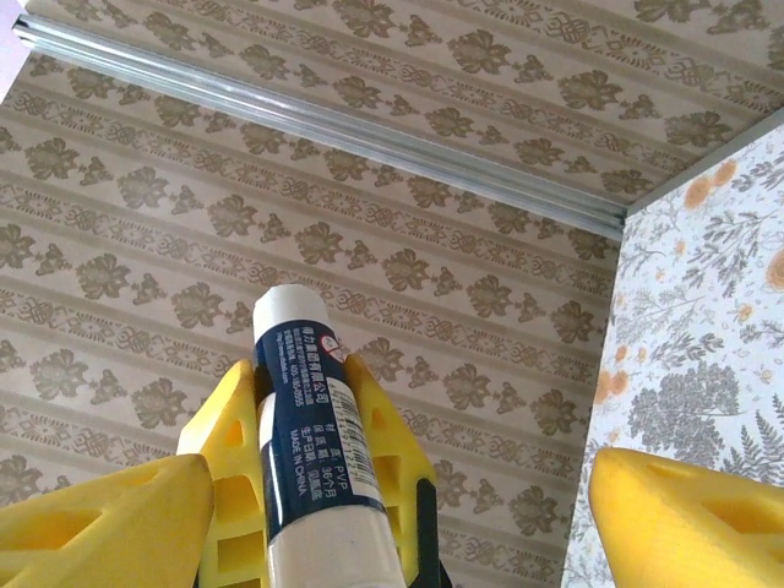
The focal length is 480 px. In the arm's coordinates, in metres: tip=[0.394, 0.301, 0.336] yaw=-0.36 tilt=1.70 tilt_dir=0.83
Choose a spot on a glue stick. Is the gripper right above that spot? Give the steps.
Glue stick: pixel (303, 404)
Spot straight below the gripper: right of the image
Error right in the image: about 0.002 m
Error up in the image: about 0.018 m
Image right, in the arm's axes = (cos(yaw), sin(yaw)) = (cos(-0.36), sin(-0.36)) = (0.936, -0.352)
Image up, in the arm's axes = (-sin(yaw), cos(yaw)) = (0.352, 0.936)
Move = error right * image right + error up * image up = 0.002 * (0.936, -0.352) + 0.018 * (0.352, 0.936) = (0.008, 0.016) m
Target = tip + move = (0.394, 0.301) + (0.008, 0.016) = (0.402, 0.317) m
Length of the move = sqrt(0.008^2 + 0.016^2) = 0.018 m
Lined up (within 0.02 m)? 0.018 < 0.02, so yes
